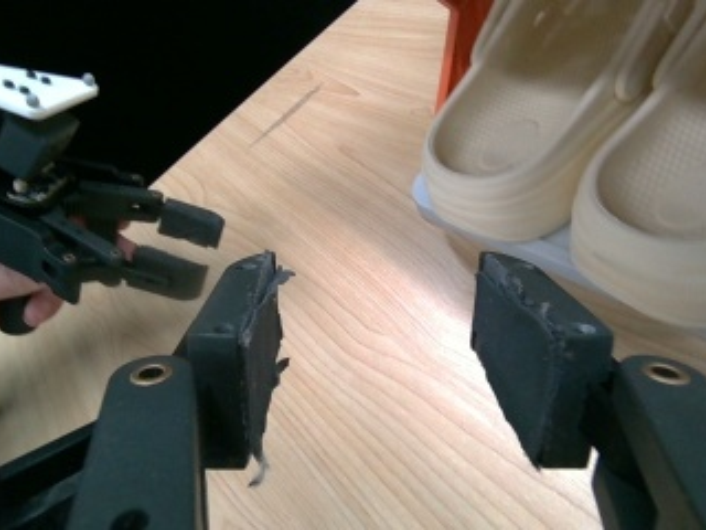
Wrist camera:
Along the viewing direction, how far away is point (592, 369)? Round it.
About 7 centimeters
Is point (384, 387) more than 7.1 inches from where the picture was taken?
Yes
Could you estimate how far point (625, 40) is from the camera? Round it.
About 22 centimeters
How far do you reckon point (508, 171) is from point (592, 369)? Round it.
About 17 centimeters
